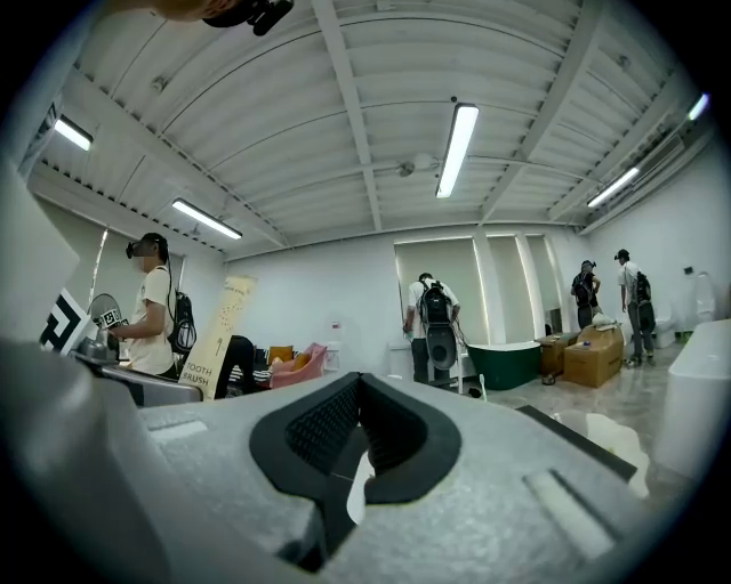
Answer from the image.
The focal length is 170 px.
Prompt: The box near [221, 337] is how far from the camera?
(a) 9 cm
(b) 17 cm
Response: b

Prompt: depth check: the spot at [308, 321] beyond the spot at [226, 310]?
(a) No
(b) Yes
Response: b

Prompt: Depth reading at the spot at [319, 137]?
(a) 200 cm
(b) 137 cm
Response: b

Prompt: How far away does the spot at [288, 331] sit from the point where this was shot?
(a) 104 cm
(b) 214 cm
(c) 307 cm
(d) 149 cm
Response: c

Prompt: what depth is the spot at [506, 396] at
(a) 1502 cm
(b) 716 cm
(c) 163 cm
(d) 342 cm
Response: c

